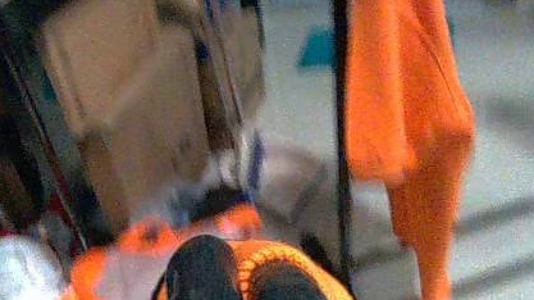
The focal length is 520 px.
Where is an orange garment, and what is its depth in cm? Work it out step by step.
Position in the image: (411, 130)
Edges: (346, 110), (471, 110)
Size in the image = 471 − 346 = 125 px
Actual size ≈ 14.7 cm
Distance from the camera = focal length × actual size / size in the image = 520 × 14.7 / 125 = 61.2 cm
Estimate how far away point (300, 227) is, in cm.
116.0
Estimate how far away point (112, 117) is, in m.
0.930
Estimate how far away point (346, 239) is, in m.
0.867
